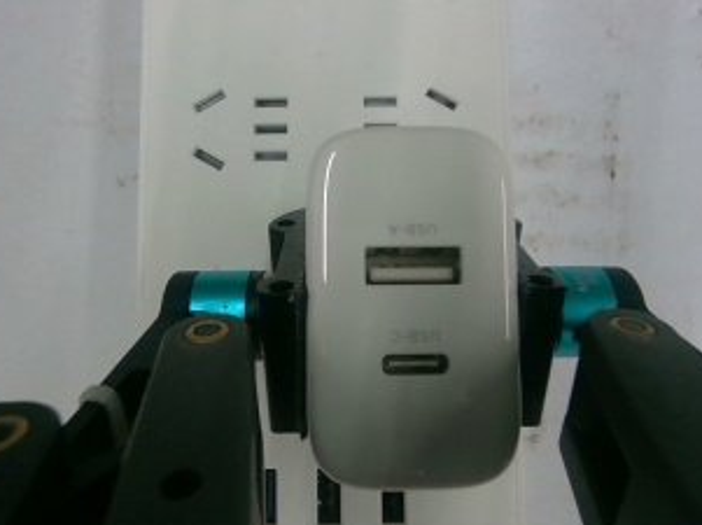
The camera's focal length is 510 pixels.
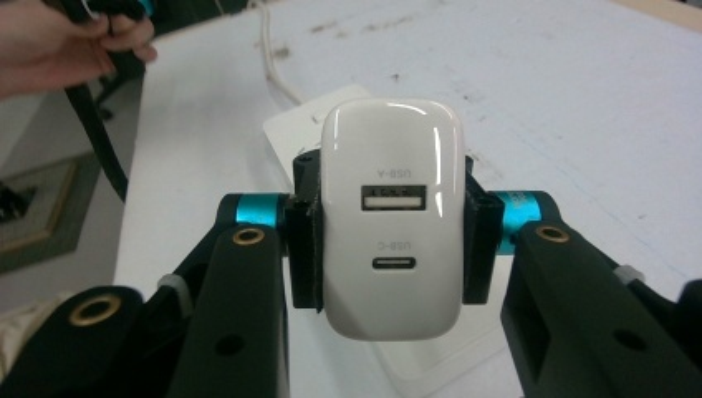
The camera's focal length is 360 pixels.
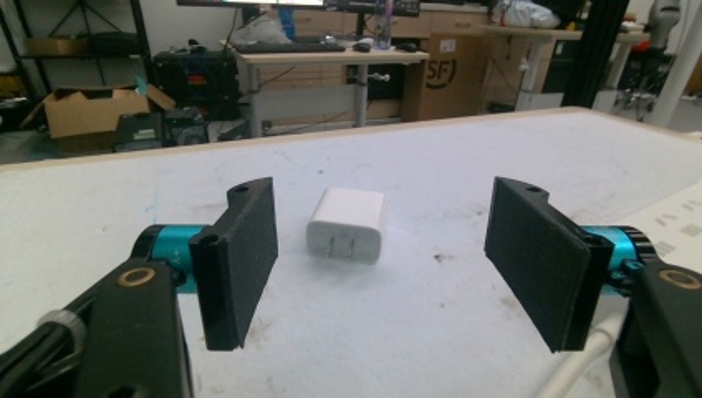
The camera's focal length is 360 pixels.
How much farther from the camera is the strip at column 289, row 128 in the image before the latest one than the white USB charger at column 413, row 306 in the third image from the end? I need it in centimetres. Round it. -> 19cm
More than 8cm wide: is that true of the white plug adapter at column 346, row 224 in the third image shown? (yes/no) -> No
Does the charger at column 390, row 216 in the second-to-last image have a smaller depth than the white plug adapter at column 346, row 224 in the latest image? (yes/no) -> Yes
